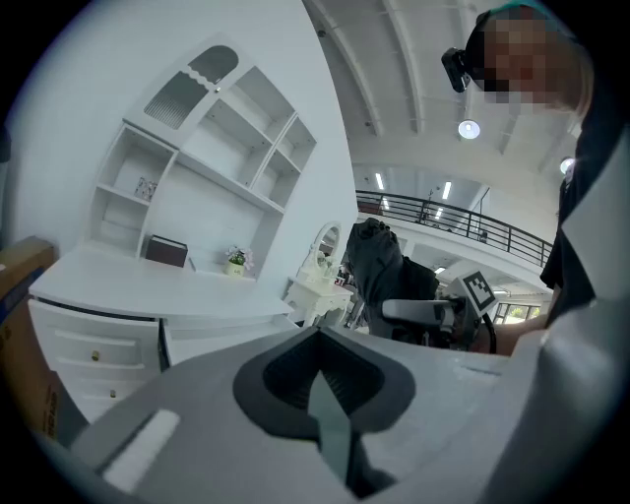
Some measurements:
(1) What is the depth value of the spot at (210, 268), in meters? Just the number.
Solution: 0.761
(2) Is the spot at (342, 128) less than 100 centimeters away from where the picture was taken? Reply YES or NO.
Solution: NO
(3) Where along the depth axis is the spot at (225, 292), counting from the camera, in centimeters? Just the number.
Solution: 61.4
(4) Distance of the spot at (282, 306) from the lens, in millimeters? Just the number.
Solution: 759
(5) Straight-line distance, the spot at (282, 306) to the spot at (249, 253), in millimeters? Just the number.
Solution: 375
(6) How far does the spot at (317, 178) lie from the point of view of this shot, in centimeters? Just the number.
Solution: 146.5
